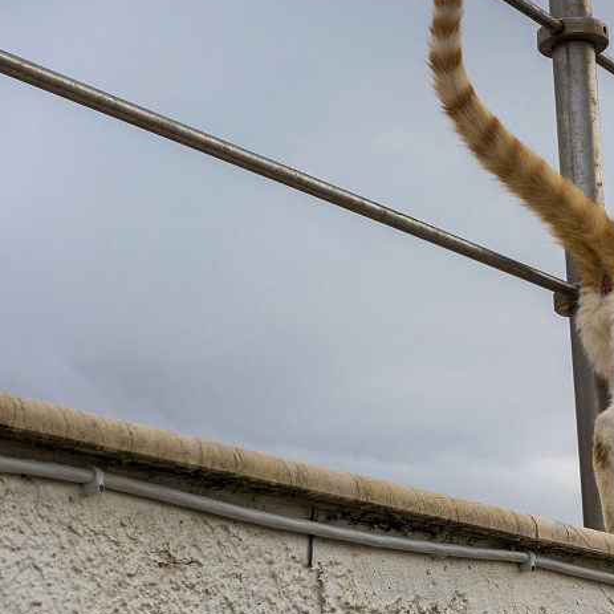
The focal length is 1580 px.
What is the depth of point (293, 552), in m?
1.092
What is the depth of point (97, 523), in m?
1.026
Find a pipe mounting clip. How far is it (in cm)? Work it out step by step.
Position in the image: (573, 33)
Endpoints: (537, 39), (606, 29)
Size in pixels = √((606 − 537)² + (39 − 29)²) = 70 px
Actual size ≈ 7.0 cm
Distance = focal length × actual size / size in pixels = 1580 × 7.0 / 70 = 158.0 cm
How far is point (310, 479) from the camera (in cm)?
109.6
